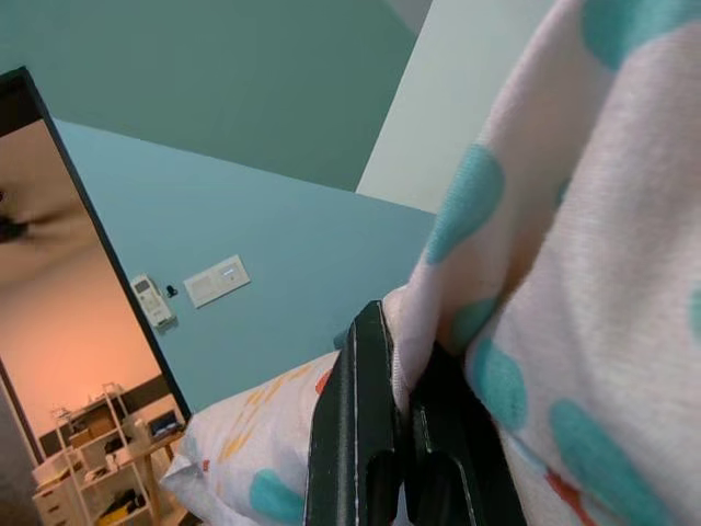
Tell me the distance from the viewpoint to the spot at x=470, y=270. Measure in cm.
It's roughly 6.5 cm from the lens.
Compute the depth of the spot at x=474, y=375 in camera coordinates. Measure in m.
Estimated at 0.070 m.
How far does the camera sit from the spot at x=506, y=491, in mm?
Roughly 63 mm.
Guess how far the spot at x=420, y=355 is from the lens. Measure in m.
That's 0.069 m.
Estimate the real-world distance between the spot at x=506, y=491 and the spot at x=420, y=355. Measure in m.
Close to 0.022 m.
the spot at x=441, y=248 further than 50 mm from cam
Yep.
